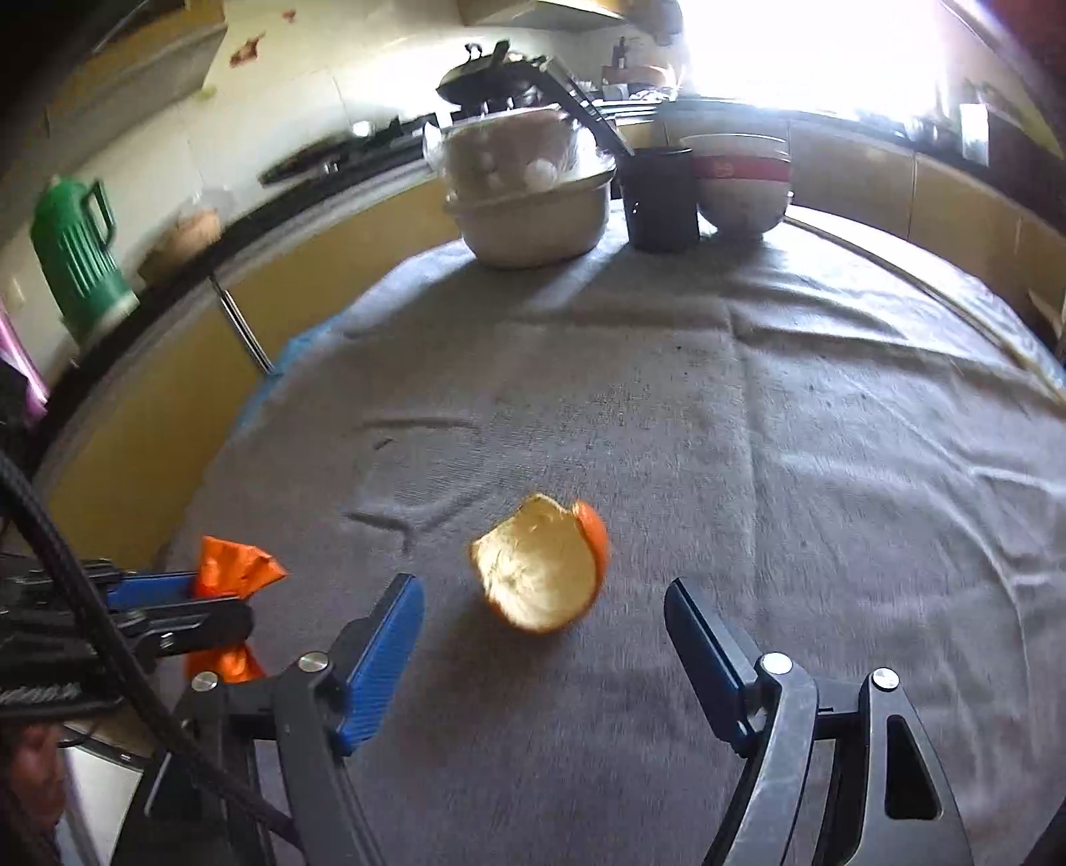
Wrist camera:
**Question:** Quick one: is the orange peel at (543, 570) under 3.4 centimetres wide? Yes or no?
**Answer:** No

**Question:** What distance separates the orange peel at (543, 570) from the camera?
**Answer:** 13.0 centimetres

